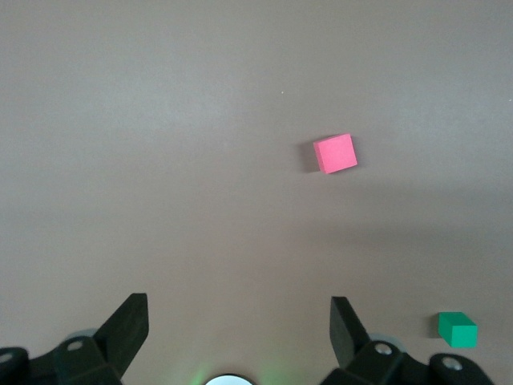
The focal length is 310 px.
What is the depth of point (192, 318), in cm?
69.4
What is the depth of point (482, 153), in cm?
60.6
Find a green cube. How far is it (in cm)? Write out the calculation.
Location: (457, 328)
Endpoints: (458, 312), (458, 347)
Span in pixels = 347 - 312 = 35 px
Actual span ≈ 7.0 cm
Depth = focal length × actual span / span in pixels = 310 × 7.0 / 35 = 62.0 cm
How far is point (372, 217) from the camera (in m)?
0.637
